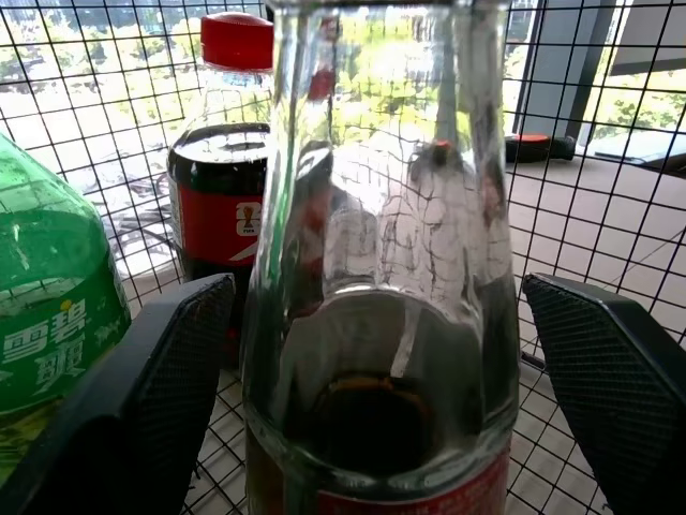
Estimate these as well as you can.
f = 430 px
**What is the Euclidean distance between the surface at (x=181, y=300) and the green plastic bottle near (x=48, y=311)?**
5.8cm

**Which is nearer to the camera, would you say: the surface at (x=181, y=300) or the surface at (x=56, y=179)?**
the surface at (x=181, y=300)

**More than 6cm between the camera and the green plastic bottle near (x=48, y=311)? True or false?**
true

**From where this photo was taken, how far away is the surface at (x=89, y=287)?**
12.0cm

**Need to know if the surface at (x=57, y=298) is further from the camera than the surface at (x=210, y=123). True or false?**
false

